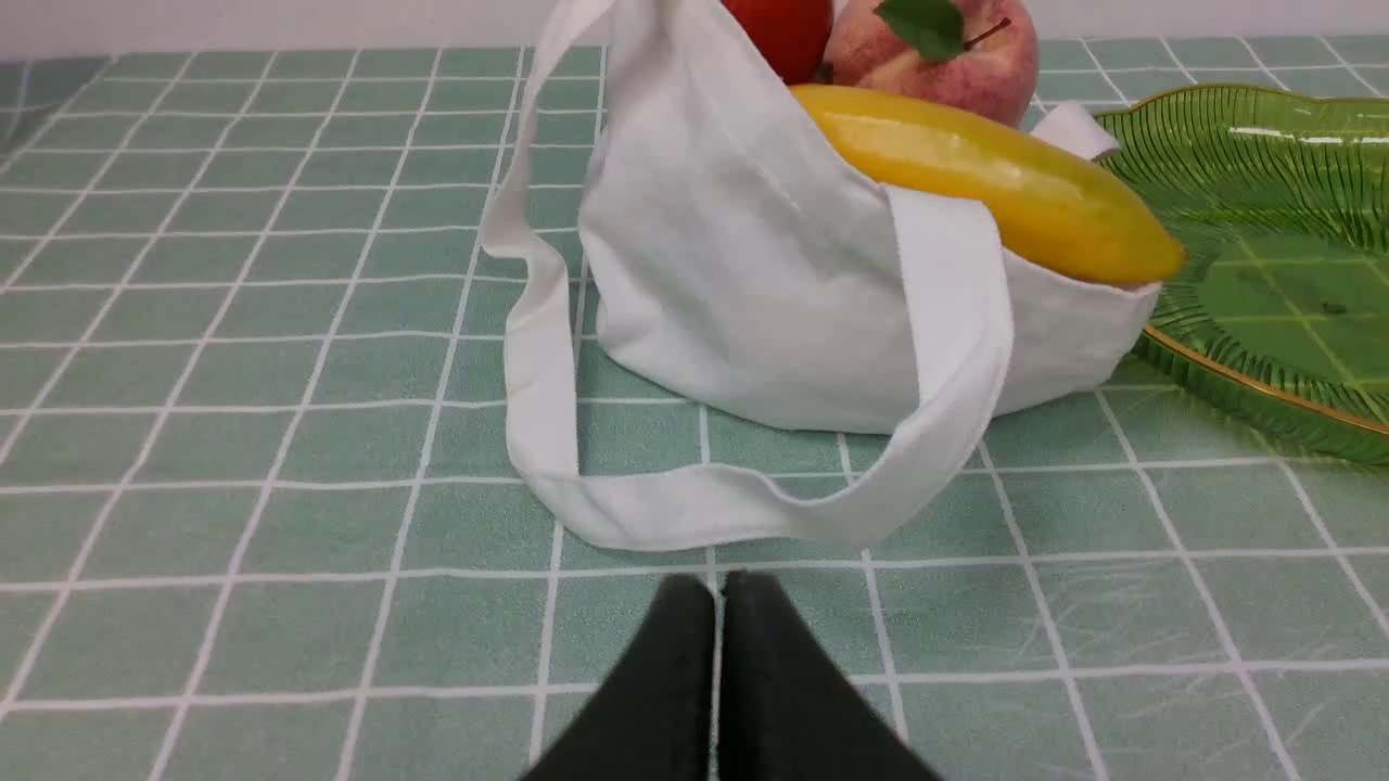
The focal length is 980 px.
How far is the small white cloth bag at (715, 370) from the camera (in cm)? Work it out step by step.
Real size ≈ 13.0 cm
Opposite edges: (601, 546), (849, 166)
Apparent size = √((849 − 601)² + (546 − 166)²) = 454 px
Distance = focal length × real size ÷ apparent size = 980 × 13.0 ÷ 454 = 28.1 cm
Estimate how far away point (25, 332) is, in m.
0.373
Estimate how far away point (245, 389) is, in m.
0.350
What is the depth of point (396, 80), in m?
0.549
